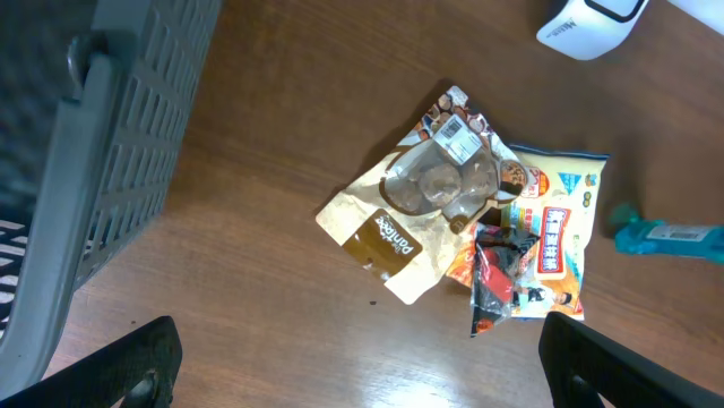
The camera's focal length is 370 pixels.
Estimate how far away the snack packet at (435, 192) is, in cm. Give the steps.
Real span ≈ 22.2 cm
Endpoints: (361, 263), (496, 134)
Span in the image = √((496 − 361)² + (263 − 134)²) = 187 px
Distance = focal length × real span ÷ span in the image = 370 × 22.2 ÷ 187 = 43.9 cm
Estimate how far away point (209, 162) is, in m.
0.40
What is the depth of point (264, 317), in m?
0.43
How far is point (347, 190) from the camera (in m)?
0.43
